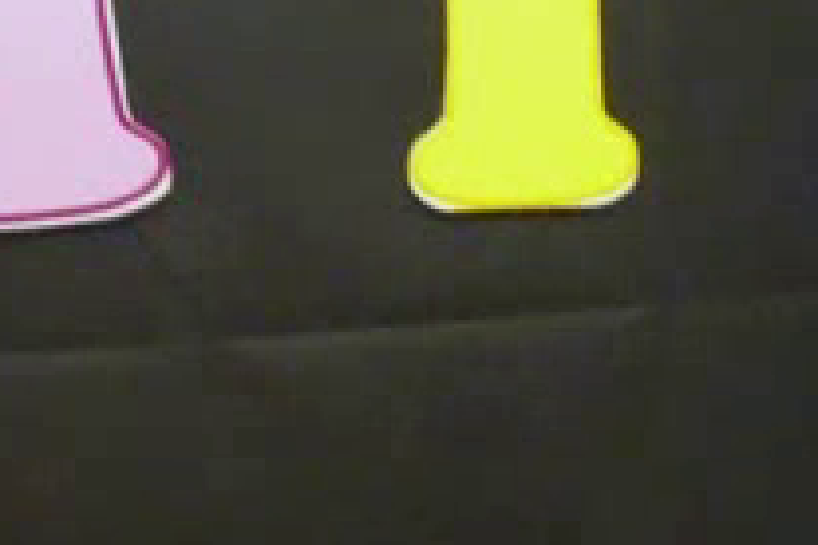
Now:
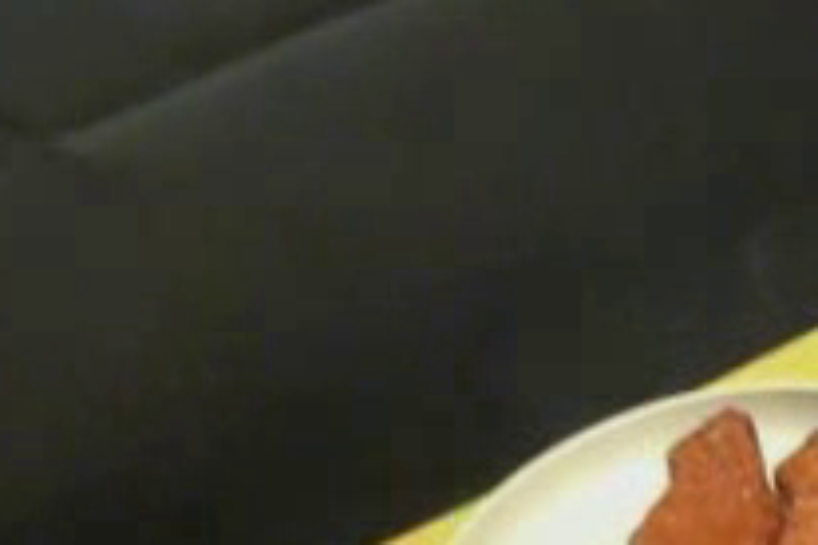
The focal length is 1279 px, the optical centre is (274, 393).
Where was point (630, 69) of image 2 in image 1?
[647, 418]
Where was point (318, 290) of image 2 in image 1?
[359, 511]
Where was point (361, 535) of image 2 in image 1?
out of view
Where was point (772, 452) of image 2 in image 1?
out of view
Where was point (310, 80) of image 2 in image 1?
[422, 355]
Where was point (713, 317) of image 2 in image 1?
out of view
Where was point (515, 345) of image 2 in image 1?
out of view
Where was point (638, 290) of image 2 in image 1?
out of view
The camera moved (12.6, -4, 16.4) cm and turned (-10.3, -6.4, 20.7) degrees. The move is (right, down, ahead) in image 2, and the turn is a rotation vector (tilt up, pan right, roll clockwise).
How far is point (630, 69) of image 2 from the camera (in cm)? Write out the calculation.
Match in image 1: (647, 418)
Lens distortion: too large to triangulate
Estimated depth: about 67.8 cm
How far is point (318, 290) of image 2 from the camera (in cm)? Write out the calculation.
Match in image 1: (359, 511)
Lens distortion: too large to triangulate
Estimated depth: about 66.9 cm
